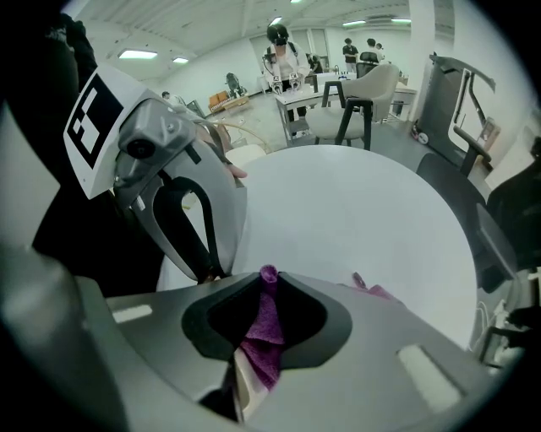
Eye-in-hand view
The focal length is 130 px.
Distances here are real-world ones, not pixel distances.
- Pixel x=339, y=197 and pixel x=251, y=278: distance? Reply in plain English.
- The distance is about 6.0 inches.
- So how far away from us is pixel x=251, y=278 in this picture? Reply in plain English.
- 3.7 inches.
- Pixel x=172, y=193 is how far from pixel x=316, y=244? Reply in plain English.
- 6.3 inches
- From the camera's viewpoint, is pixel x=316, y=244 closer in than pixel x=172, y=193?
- no
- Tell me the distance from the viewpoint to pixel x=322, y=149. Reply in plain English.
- About 8.7 inches from the camera.
